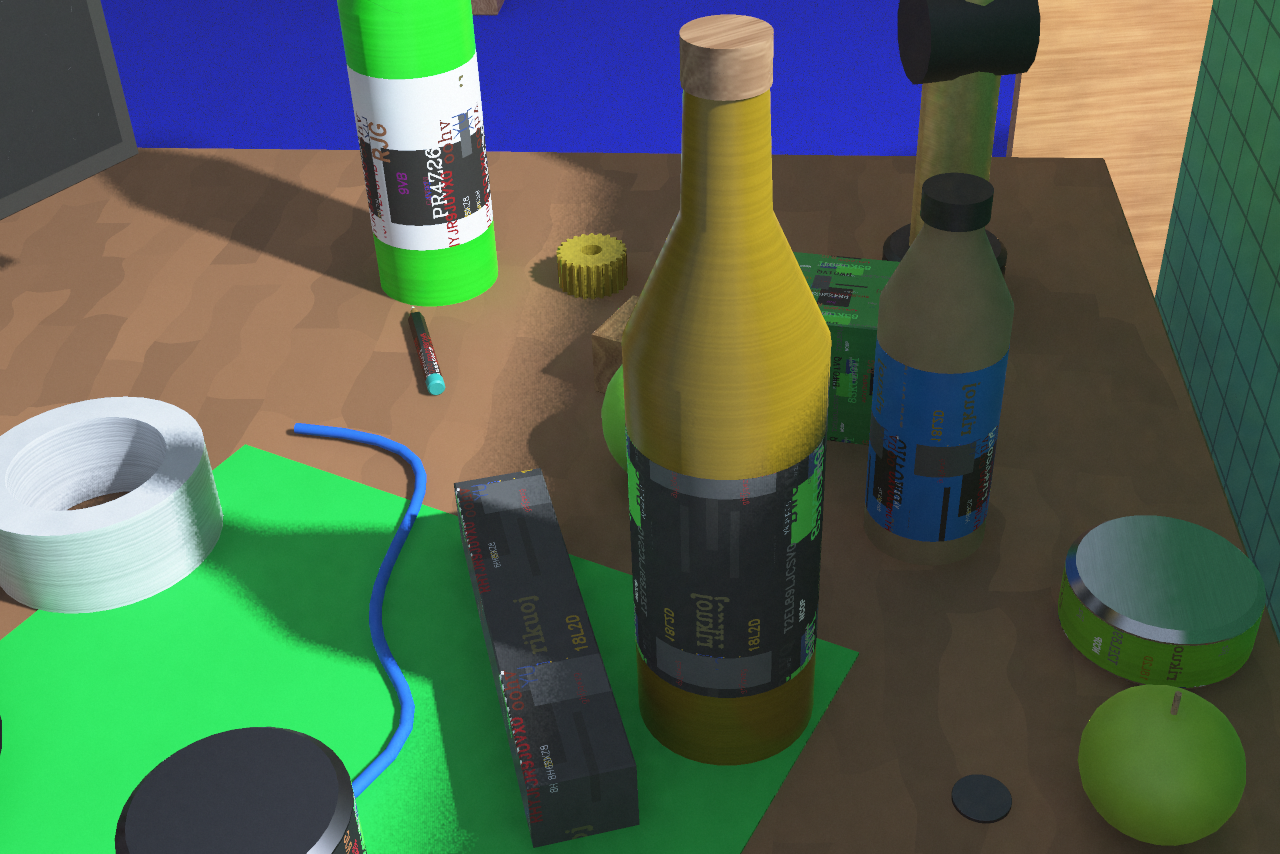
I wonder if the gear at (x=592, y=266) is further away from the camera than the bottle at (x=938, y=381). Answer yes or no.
yes
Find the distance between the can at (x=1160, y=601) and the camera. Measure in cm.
63.9
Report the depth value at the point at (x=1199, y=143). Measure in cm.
103.0
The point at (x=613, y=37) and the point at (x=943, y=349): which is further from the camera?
point at (x=613, y=37)
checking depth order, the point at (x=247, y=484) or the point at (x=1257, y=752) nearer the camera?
point at (x=1257, y=752)
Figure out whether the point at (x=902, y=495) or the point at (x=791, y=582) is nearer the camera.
point at (x=791, y=582)
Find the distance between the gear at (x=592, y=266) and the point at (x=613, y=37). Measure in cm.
230.7
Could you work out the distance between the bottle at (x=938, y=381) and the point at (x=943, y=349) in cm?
1.7
